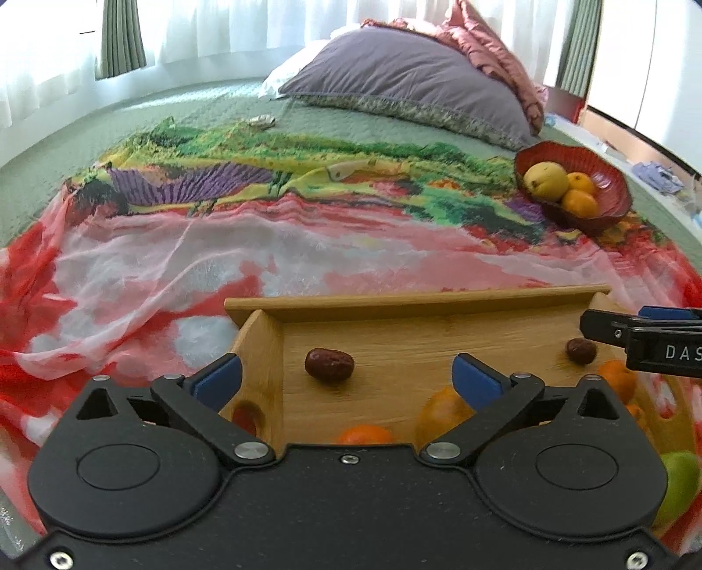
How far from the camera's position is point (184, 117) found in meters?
0.718

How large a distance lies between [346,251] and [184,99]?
3.466 ft

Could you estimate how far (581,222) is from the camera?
377 millimetres

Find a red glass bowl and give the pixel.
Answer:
(614, 195)

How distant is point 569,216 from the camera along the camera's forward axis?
0.385 meters

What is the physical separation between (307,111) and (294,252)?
23.29 inches

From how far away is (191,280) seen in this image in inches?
10.28

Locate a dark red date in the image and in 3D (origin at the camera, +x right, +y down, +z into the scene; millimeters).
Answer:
(329,364), at (-12, 54, 197)

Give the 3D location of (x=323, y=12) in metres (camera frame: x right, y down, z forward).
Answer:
(-0.114, -1.131, 1.065)

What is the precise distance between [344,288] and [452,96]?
0.645 metres

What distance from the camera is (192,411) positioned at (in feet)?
0.235

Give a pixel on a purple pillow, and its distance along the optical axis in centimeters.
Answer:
(408, 83), 69.6 centimeters

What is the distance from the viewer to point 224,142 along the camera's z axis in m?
0.524

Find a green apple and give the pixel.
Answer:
[678,487]

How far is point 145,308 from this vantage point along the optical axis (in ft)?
0.753

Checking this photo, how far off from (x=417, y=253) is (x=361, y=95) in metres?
0.597

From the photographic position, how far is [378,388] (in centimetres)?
20.3

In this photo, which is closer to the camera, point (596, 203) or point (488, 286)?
point (488, 286)

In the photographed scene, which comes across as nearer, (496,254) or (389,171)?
(496,254)

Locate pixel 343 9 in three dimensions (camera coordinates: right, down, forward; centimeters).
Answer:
(-2.6, -114.5, 105.8)

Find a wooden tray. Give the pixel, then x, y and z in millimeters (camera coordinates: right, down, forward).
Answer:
(417, 299), at (51, 18, 244)
